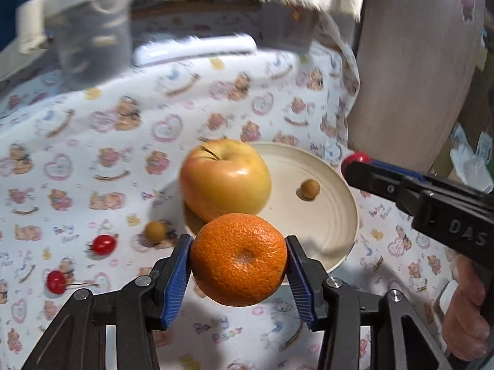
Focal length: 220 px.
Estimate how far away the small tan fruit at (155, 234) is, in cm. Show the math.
Physical size ≈ 2.4 cm
Edges: (155, 220), (155, 244)
Apparent size = 244 − 220 = 24 px
Distance = focal length × physical size / apparent size = 220 × 2.4 / 24 = 22.0 cm
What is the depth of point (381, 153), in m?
0.323
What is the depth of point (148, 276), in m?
0.078
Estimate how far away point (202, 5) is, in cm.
27.9
